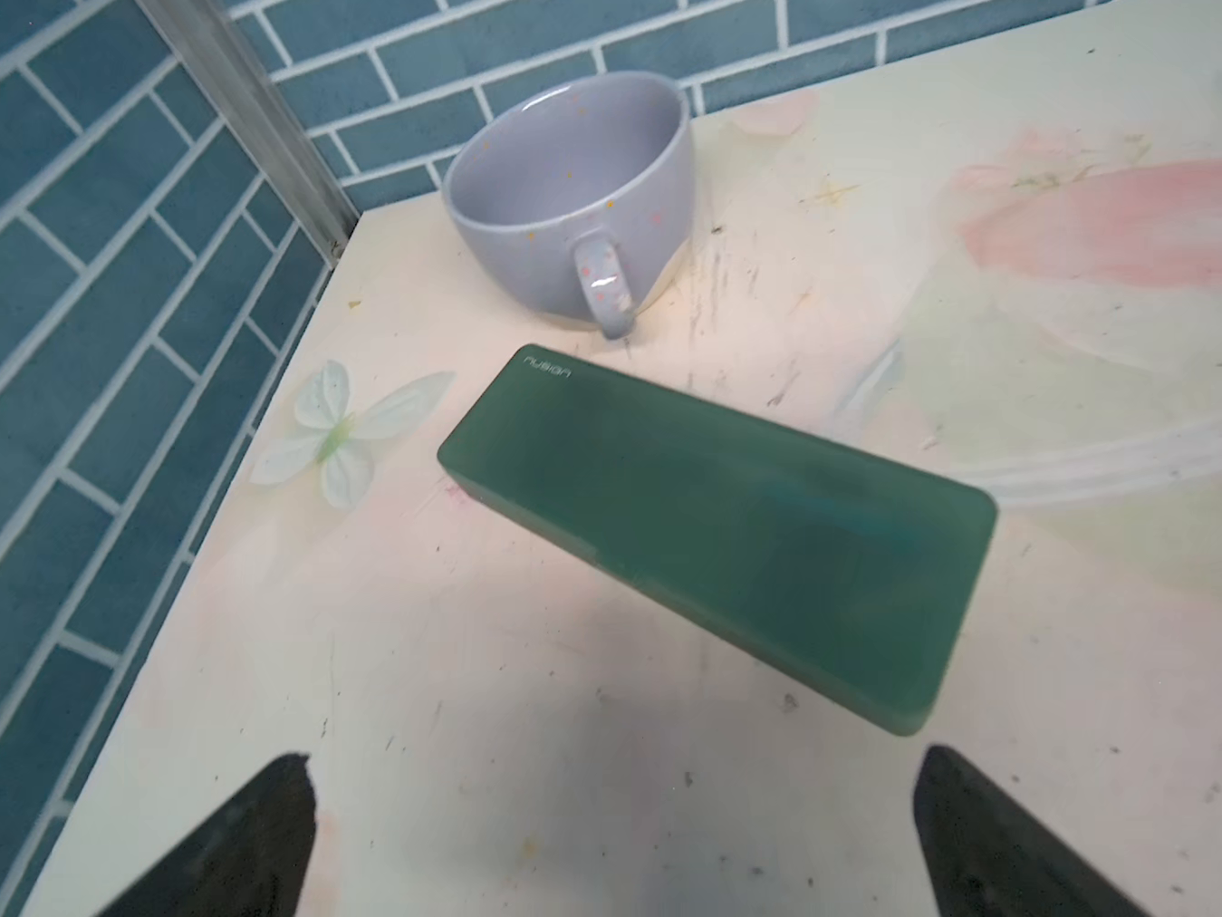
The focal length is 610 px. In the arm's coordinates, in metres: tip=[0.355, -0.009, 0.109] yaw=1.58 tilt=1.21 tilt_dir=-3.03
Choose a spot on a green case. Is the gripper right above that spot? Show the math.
Green case: pixel (803, 545)
Where the gripper would land: (711, 843)
Offset right in the image ≈ 0.040 m
Offset up in the image ≈ 0.073 m
Image right, in the arm's axes = (cos(yaw), sin(yaw)) = (cos(1.58), sin(1.58)) = (-0.009, 1.000)
Image up, in the arm's axes = (-sin(yaw), cos(yaw)) = (-1.000, -0.009)
Move = offset right * image right + offset up * image up = 0.040 * (-0.009, 1.000) + 0.073 * (-1.000, -0.009) = (-0.073, 0.039) m
Target = tip + move = (0.355, -0.009) + (-0.073, 0.039) = (0.282, 0.030) m
Length of the move = sqrt((-0.073)^2 + 0.039^2) = 0.083 m
Lined up (within 0.02 m)? 0.083 >= 0.02, so no
